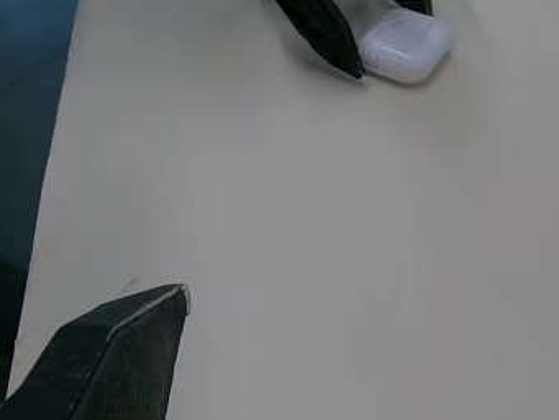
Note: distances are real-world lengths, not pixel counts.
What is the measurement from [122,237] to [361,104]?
0.463 feet

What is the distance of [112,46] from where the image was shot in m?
0.381

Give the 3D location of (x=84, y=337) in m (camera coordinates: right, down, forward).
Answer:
(-0.023, 0.015, 0.078)

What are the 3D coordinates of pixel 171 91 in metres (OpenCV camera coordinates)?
(-0.057, -0.063, 0.355)

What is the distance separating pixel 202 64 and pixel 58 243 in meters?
0.132

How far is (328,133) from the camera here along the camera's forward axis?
33.0cm

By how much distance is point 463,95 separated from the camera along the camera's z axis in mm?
346

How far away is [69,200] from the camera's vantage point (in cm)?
31.1

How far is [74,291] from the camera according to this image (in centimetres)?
27.9

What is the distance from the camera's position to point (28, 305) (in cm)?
27.5

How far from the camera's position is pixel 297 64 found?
0.365 m

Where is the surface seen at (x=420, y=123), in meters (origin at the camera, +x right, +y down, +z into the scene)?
(0.074, -0.045, 0.333)

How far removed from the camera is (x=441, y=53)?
34.5cm

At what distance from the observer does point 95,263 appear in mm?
287
